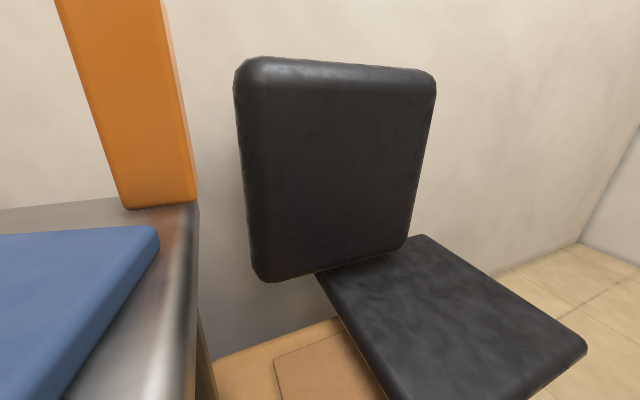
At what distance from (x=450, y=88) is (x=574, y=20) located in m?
0.566

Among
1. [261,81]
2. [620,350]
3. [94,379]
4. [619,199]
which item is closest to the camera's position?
[94,379]

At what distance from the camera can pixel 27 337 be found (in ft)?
0.317

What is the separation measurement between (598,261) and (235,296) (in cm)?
210.8

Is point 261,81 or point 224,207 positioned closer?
point 261,81

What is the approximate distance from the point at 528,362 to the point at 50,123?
928 millimetres

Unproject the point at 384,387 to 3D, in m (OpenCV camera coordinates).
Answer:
(0.108, 0.315, 0.406)

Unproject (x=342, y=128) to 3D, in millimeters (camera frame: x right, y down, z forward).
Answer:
(40, -128, 433)

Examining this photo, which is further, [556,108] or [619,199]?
[619,199]

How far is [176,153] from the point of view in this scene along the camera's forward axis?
0.798 ft

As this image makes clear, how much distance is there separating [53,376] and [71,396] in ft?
0.054

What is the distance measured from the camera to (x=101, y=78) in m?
0.201

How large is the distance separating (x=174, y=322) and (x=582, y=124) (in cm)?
167.2

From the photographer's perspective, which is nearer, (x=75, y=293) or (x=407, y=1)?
(x=75, y=293)

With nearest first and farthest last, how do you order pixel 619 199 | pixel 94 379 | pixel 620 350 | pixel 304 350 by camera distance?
pixel 94 379 → pixel 304 350 → pixel 620 350 → pixel 619 199

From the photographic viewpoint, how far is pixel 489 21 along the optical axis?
2.261 ft

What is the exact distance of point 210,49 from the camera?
1.503 feet

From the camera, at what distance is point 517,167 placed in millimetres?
1033

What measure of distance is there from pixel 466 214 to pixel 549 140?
19.78 inches

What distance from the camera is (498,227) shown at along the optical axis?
1165 millimetres

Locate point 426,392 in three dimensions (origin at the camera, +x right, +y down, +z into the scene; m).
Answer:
(0.168, 0.304, 0.382)

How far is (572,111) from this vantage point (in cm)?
103.8

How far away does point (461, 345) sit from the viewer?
45.6 cm
